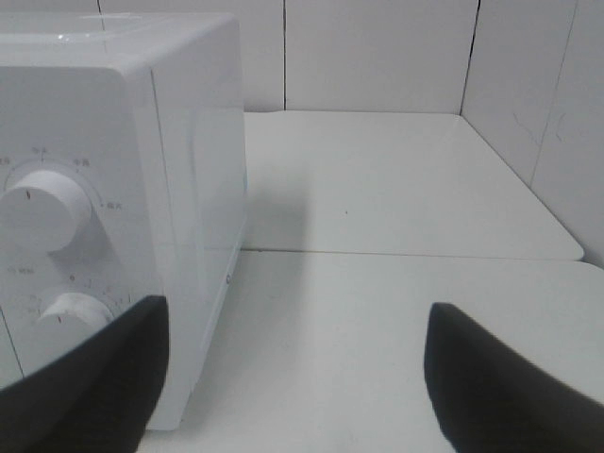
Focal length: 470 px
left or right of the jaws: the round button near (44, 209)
left
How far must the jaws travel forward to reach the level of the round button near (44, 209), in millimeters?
94
